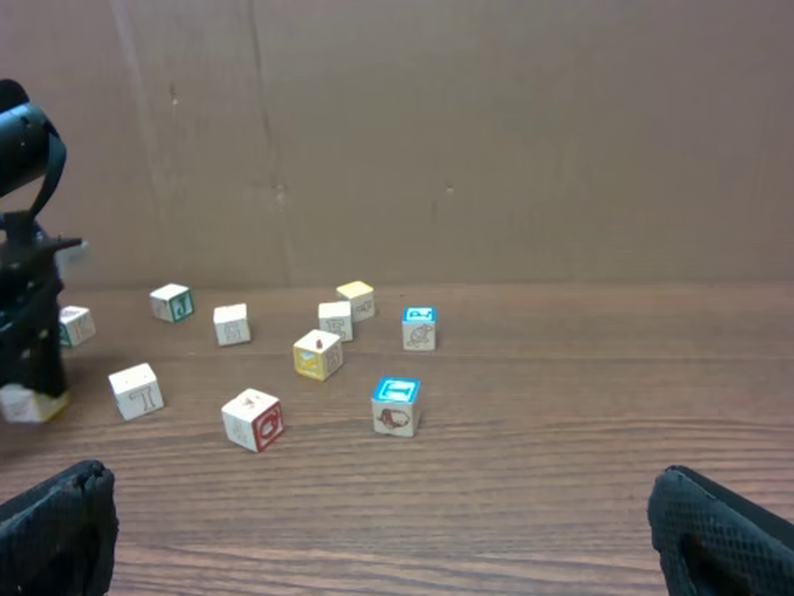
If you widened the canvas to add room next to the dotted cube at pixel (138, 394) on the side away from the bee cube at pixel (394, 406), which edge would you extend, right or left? left
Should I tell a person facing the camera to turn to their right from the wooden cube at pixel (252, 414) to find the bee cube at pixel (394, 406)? no
